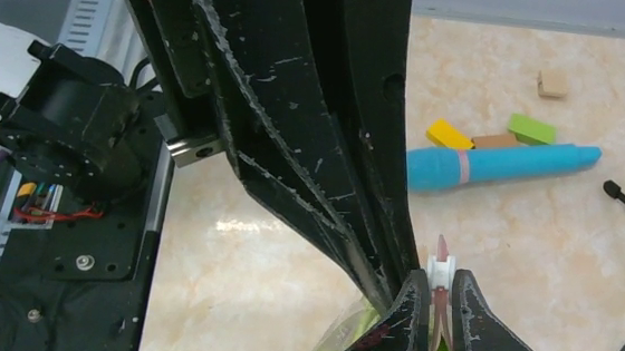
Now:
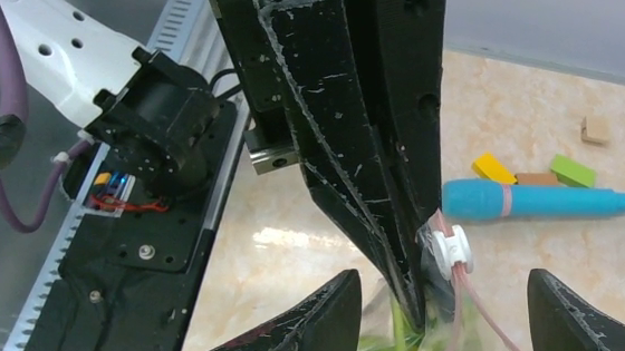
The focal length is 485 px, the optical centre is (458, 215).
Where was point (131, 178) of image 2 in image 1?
[58, 186]
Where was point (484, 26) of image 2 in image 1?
out of view
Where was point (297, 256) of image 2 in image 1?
[250, 249]
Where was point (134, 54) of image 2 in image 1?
[30, 49]
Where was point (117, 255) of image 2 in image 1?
[53, 269]
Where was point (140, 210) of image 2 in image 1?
[72, 218]
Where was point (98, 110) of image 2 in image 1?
out of view
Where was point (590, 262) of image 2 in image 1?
[557, 221]
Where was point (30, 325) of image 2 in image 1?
out of view
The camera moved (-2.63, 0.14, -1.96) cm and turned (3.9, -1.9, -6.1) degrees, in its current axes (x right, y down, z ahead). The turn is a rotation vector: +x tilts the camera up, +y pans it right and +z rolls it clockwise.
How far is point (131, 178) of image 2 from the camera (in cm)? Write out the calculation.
In image 1: (58, 186)
Lens distortion: too large to triangulate
Depth by eye ≈ 47.4 cm
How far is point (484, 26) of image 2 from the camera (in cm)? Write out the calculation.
In image 1: out of view, so can't triangulate
Depth by eye ≈ 68.7 cm
